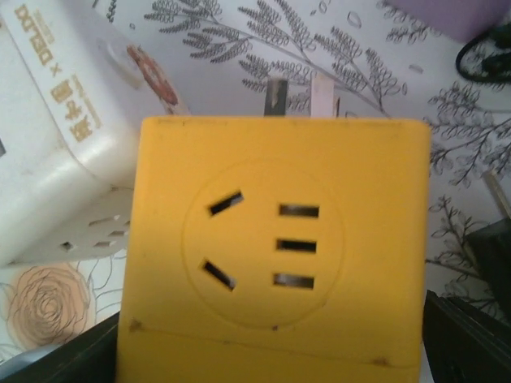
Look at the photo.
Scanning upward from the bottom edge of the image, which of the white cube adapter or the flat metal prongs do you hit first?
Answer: the white cube adapter
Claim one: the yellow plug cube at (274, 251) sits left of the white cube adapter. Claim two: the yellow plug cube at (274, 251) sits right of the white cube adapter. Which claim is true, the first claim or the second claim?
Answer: the second claim
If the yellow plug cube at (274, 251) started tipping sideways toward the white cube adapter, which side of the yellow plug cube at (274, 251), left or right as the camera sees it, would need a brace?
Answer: left
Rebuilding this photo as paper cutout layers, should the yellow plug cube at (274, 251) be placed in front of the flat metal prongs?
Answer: yes
